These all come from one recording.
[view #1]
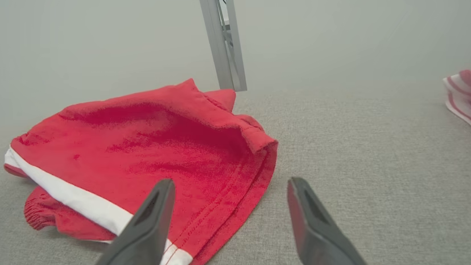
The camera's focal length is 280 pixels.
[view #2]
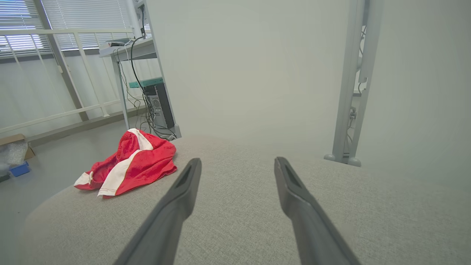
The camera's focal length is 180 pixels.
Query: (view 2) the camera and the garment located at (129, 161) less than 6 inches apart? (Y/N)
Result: N
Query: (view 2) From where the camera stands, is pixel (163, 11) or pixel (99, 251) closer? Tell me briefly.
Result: Pixel (99, 251).
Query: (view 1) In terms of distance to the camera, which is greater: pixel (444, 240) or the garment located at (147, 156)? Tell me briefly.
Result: The garment located at (147, 156) lies farther out.
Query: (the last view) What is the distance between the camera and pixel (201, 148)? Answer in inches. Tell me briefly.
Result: It's 19.5 inches away.
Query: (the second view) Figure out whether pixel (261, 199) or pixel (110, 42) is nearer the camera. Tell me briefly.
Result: It's pixel (261, 199).
